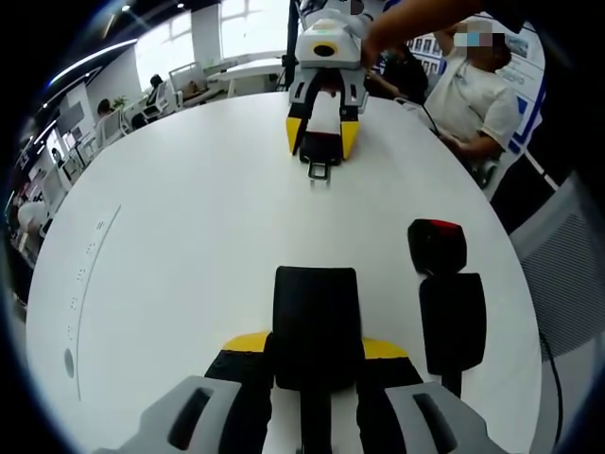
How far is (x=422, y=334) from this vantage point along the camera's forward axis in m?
0.121

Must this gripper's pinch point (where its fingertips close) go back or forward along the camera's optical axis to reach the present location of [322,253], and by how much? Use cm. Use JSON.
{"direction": "forward", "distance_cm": 4.3}

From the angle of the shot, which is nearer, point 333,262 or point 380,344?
point 380,344

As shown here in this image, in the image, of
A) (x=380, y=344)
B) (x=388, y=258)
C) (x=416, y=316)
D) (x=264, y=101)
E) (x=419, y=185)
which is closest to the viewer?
(x=380, y=344)

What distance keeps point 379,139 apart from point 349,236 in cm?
21.2

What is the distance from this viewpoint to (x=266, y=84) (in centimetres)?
154.4

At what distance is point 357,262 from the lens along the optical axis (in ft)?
0.509

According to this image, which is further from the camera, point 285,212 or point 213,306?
point 285,212

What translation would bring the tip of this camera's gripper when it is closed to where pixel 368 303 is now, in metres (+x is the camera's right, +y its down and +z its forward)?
(0.038, -0.015, 0.021)

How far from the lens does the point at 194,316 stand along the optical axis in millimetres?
124

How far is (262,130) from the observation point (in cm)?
28.8

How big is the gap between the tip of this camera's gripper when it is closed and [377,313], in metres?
0.048

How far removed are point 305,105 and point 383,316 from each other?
0.246 metres

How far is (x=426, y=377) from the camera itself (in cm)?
10.1

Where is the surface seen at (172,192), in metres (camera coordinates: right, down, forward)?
(-0.175, -0.064, 0.201)

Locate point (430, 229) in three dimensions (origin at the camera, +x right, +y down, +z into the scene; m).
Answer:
(0.094, -0.011, 0.138)

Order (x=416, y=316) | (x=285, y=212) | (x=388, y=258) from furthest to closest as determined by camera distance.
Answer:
(x=285, y=212) > (x=388, y=258) > (x=416, y=316)

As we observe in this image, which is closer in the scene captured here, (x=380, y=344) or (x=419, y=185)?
(x=380, y=344)

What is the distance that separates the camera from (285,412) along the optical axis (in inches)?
3.59

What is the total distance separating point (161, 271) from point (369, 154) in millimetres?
282

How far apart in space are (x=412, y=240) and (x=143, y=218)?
293mm

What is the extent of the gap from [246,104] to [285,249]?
1.449 feet

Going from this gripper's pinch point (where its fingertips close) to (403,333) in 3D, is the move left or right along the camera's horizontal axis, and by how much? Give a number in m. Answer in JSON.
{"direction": "right", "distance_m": 0.062}

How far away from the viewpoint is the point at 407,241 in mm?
168

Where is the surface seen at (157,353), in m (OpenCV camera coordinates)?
(-0.120, 0.085, 0.102)

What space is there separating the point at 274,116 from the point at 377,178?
0.814 feet

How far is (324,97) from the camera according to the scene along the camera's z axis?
414 millimetres
